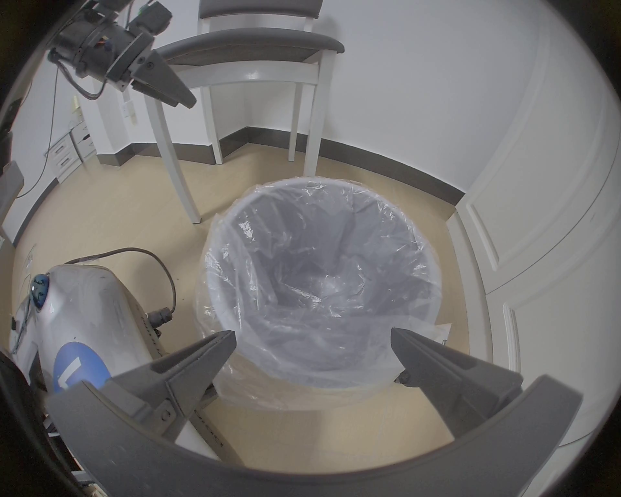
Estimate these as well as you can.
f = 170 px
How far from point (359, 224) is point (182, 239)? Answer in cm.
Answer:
47.2 cm.
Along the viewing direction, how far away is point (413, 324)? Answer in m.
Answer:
0.123 m.
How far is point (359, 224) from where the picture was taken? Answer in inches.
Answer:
9.0 in.
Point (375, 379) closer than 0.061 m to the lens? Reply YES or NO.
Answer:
NO.
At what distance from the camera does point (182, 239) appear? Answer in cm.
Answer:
40.7 cm.
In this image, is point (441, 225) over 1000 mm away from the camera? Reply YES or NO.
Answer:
NO.
